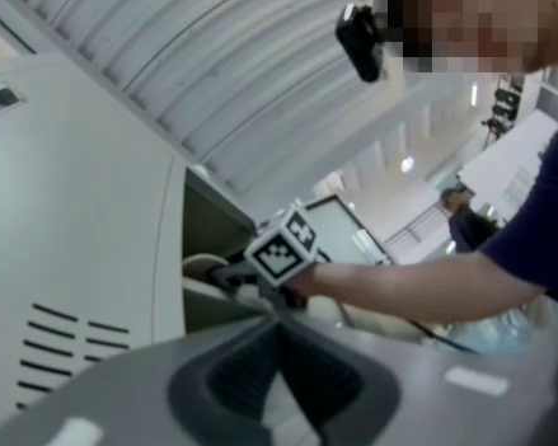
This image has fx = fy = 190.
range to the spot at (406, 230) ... 595 cm
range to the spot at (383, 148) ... 460 cm
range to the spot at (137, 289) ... 13 cm
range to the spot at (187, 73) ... 97 cm
